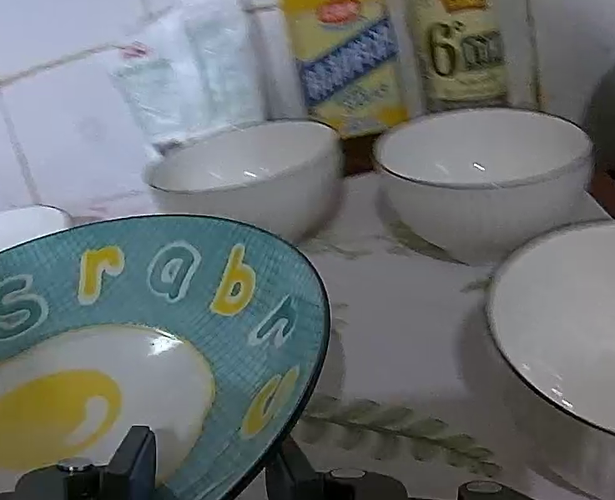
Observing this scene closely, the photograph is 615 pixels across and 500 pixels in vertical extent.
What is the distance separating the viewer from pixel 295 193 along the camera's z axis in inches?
13.09

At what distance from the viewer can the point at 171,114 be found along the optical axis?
0.448m

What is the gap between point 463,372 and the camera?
0.822ft

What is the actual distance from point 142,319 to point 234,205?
120 mm

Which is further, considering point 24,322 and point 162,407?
point 24,322

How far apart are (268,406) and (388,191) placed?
18.7cm

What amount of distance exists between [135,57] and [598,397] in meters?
0.388

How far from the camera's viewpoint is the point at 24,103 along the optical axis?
48.5 centimetres

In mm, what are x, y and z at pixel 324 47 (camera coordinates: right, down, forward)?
(14, -139, 415)

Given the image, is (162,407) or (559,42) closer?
(162,407)

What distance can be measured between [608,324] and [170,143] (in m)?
0.337

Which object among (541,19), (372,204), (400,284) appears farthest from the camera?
(541,19)

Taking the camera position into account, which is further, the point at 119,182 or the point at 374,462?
the point at 119,182

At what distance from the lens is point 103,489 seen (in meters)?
0.094

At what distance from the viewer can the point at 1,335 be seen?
0.219m

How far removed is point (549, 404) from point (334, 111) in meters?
0.320

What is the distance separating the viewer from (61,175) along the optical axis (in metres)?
0.516

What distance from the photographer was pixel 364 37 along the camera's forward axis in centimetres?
41.4

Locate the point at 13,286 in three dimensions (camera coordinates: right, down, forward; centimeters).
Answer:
(-11.8, 1.4, 23.1)

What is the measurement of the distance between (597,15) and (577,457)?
441 millimetres

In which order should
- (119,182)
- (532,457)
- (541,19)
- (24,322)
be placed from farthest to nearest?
(119,182) > (541,19) > (24,322) > (532,457)

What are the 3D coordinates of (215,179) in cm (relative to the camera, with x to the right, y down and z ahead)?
(-6.0, -4.7, 40.9)

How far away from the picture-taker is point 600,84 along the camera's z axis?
48.9 centimetres
